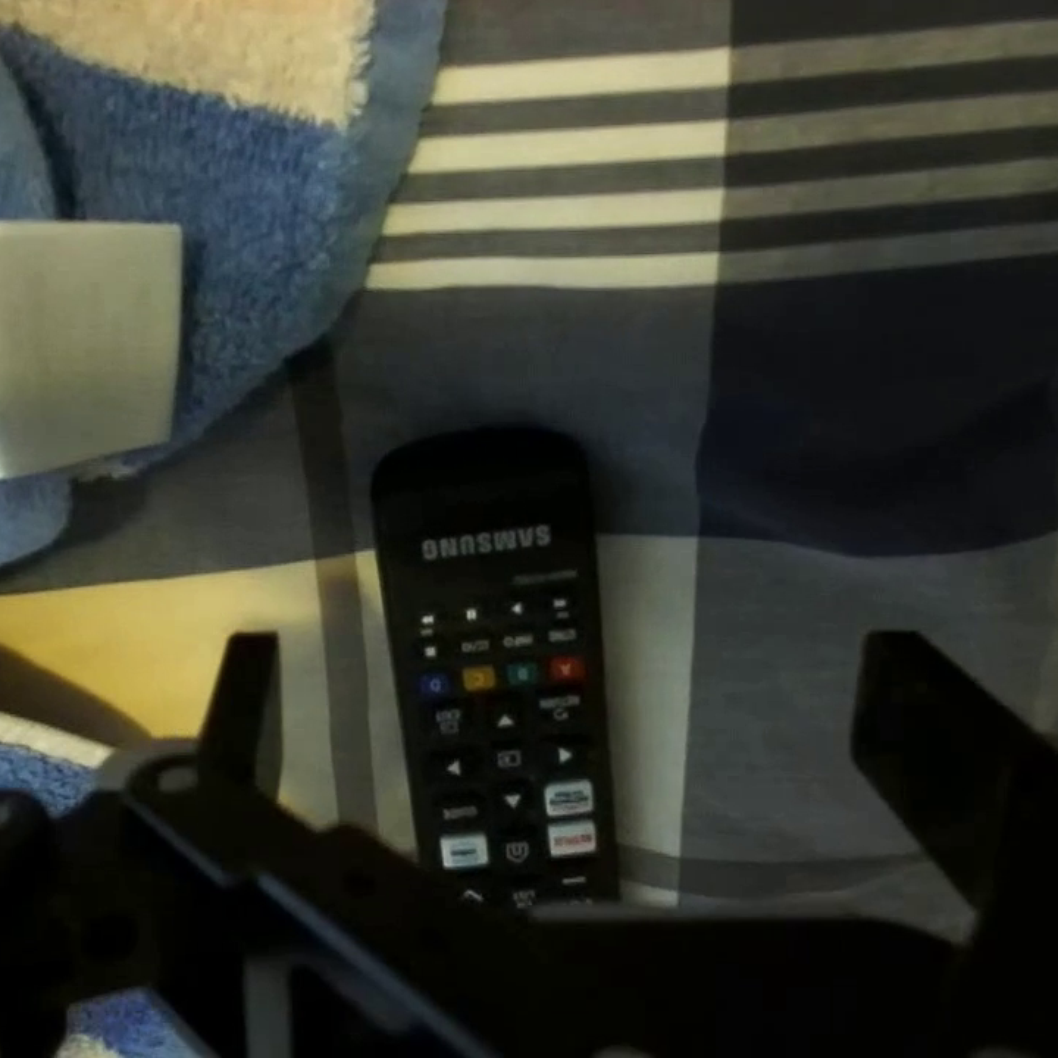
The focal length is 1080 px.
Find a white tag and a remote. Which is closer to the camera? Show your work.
White tag: at (63, 347), depth ≈ 15.6 cm
Remote: at (506, 648), depth ≈ 21.4 cm
Compare the depths: 15.6 < 21.4
Closer to the camera: white tag
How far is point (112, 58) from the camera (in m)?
0.160
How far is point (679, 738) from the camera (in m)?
0.229
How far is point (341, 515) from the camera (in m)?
0.219
